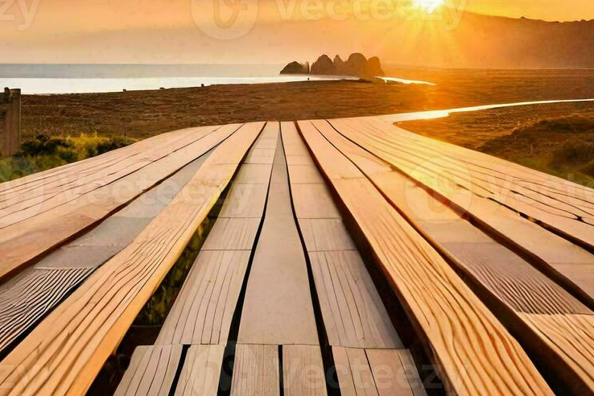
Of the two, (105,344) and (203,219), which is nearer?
(105,344)

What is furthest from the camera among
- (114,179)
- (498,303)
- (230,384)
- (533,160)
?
(533,160)

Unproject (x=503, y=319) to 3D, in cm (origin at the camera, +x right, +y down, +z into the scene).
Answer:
(63, 37, 205)

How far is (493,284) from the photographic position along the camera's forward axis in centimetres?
233

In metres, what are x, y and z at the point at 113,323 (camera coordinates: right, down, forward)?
(-0.51, 0.35, 1.85)

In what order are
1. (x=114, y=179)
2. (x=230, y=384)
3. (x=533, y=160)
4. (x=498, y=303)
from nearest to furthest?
(x=230, y=384) → (x=498, y=303) → (x=114, y=179) → (x=533, y=160)

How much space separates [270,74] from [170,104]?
30.1 metres

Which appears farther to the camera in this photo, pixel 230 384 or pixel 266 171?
pixel 266 171

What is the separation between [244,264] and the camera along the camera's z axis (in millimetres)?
2601

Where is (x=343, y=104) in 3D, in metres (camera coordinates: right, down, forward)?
(1.15, -2.34, 16.81)

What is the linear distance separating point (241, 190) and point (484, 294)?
235cm

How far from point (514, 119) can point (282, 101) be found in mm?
7032

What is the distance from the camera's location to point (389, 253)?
2.61 meters

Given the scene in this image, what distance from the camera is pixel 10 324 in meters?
1.89

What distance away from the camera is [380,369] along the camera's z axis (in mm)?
1694

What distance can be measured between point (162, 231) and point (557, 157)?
6.96 metres

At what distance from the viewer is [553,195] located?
170 inches

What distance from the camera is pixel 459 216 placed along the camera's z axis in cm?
357

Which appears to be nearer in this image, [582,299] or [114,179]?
[582,299]

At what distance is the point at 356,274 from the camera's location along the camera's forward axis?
252 centimetres

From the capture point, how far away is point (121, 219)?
3.36m

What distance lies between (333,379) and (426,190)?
2.78 metres

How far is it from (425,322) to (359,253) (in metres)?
0.97
